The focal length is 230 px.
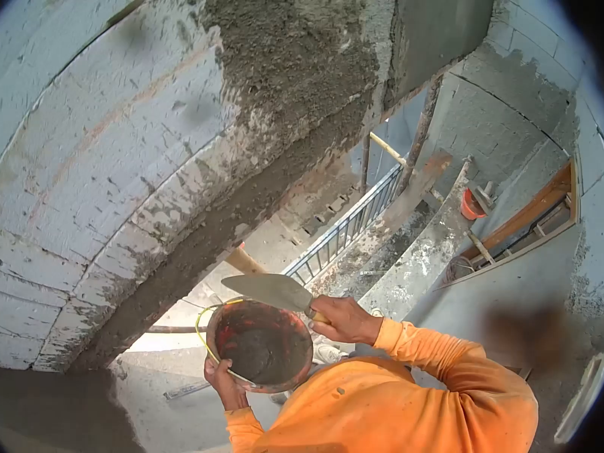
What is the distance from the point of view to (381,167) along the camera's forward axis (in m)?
3.156

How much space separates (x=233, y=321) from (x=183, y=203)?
1.511ft

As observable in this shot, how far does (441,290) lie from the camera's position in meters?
1.644

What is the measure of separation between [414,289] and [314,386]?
4.128 ft

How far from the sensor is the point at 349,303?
414 millimetres

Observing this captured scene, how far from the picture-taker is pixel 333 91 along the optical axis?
36.6 centimetres

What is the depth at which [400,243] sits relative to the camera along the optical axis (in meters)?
2.742

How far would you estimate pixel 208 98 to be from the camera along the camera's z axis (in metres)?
0.228

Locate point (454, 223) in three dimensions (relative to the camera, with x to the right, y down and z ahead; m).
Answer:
(1.192, -0.026, 1.522)

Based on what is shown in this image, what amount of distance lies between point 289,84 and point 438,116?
2146mm

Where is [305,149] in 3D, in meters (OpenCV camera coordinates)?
(0.009, -0.155, 0.449)

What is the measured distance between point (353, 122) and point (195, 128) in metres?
0.383

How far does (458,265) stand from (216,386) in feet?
6.563

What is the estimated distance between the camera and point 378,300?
1381 mm

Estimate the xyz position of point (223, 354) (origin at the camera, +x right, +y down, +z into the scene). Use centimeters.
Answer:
(-25.7, 43.4, 66.6)

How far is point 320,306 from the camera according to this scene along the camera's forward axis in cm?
39.7

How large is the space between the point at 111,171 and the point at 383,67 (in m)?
0.549

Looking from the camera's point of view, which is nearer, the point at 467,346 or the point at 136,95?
the point at 136,95

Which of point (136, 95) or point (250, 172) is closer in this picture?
point (136, 95)

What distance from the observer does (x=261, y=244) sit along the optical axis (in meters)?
6.937
